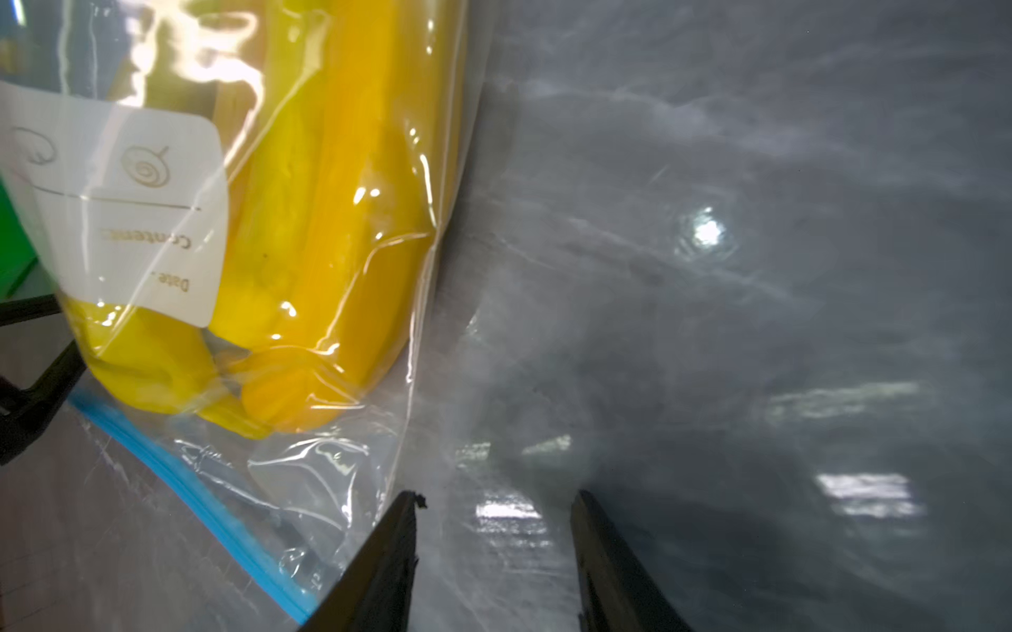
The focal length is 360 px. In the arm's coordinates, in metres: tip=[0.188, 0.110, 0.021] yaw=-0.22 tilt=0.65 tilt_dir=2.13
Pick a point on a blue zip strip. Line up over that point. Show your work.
Blue zip strip: at (198, 503)
Spot straight below the gripper: (518, 486)
Offset right in the image ≈ -0.195 m
Offset up in the image ≈ -0.055 m
Image right, in the arm's axes = (cos(yaw), sin(yaw)) = (cos(-0.22), sin(-0.22)) = (0.976, -0.218)
Image up, in the arm's axes = (-sin(yaw), cos(yaw)) = (0.218, 0.976)
Move = offset right × image right + offset up × image up = -0.195 × (0.976, -0.218) + (-0.055) × (0.218, 0.976) = (-0.202, -0.011) m
New position = tip + move = (0.188, 0.110) + (-0.202, -0.011) = (-0.014, 0.099) m
Length of the move = √((-0.202)² + (-0.011)²) = 0.202 m
Lined up already (within 0.02 m)? 0.202 ≥ 0.02, so no
